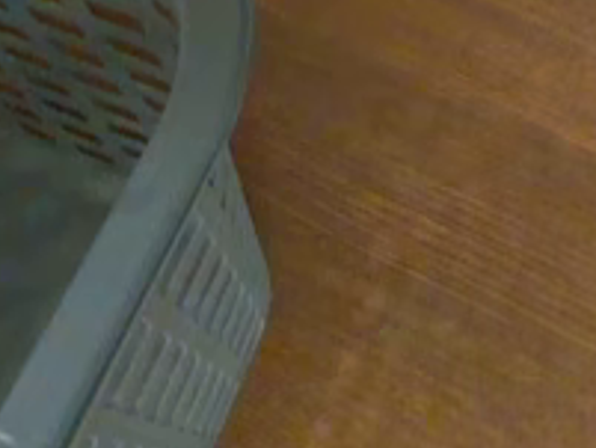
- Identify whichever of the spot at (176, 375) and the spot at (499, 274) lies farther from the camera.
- The spot at (499, 274)
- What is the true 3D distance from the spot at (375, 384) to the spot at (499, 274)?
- 0.087 m
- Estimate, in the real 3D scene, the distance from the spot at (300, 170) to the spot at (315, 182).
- 0.012 m
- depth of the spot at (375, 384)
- 0.502 m
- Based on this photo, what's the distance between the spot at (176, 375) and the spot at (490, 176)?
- 0.232 m
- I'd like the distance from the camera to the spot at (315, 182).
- 0.544 m
